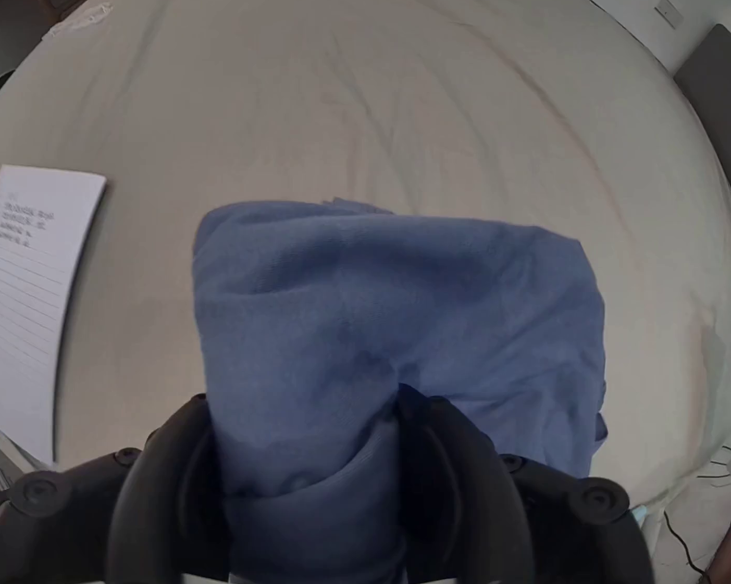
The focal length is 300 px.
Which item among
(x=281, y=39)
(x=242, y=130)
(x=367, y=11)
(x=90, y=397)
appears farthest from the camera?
(x=367, y=11)

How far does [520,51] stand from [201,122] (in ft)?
1.173

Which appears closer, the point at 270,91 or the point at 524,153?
the point at 270,91

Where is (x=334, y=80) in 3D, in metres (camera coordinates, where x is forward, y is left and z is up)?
(0.179, 0.019, 0.155)

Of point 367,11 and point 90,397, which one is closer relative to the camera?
point 90,397

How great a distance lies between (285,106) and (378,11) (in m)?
0.185

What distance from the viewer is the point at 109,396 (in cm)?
11.4

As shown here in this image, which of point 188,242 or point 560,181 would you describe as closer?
point 188,242

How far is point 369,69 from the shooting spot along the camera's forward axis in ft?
0.617

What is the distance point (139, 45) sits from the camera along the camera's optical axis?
0.157 meters

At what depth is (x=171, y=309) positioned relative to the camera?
133 mm

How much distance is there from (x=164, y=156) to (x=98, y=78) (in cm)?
15.7

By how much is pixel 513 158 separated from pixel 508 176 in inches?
0.81

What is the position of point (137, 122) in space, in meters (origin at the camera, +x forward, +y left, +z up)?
(0.145, 0.162, 0.121)

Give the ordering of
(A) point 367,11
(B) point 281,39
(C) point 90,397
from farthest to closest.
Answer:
(A) point 367,11, (B) point 281,39, (C) point 90,397

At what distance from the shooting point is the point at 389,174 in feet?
0.562

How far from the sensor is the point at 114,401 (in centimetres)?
11.5

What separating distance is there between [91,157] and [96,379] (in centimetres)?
15.6

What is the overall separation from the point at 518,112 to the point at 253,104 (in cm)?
22.3

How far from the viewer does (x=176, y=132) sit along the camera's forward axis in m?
0.149

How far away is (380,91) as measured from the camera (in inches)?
7.26

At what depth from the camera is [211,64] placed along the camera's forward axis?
16.5cm

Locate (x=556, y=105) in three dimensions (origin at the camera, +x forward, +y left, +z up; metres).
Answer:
(0.230, -0.210, 0.185)
